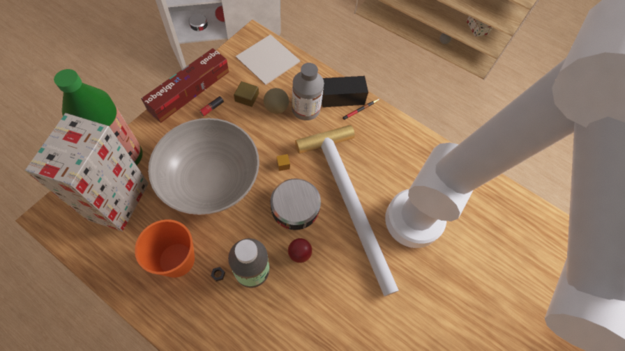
What distance is the bottle located at <249, 262> from the camera at? 56.3 cm
What's the distance to the ball located at <300, 250> from the camera position? 64.3 cm
Could you work out the distance between the spot at pixel <198, 323> and the spot at pixel <199, 127>? 33.0 cm
Estimate the camera's range to the block located at <344, 91>. 78.3 cm
